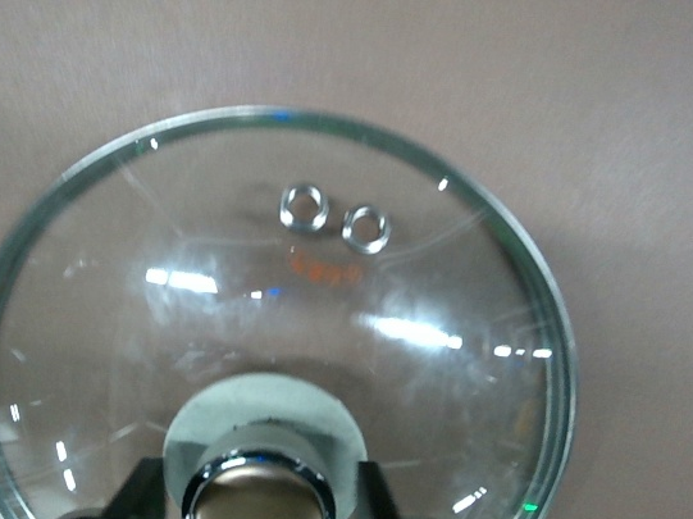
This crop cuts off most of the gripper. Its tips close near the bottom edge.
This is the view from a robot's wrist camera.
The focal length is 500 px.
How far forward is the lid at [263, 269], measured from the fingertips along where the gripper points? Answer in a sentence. Depth-wise, along the approach, the lid lies in front of the fingers by 1.3 inches.
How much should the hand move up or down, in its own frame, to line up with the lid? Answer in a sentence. The TCP, moving up or down in the tool frame to center on the lid, needs to go 3.0 inches up.
